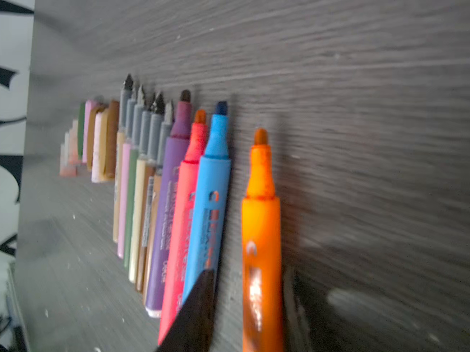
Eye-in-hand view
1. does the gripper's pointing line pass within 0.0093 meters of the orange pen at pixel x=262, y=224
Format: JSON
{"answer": false}
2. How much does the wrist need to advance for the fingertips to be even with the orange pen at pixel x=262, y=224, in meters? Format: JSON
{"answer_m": 0.005}
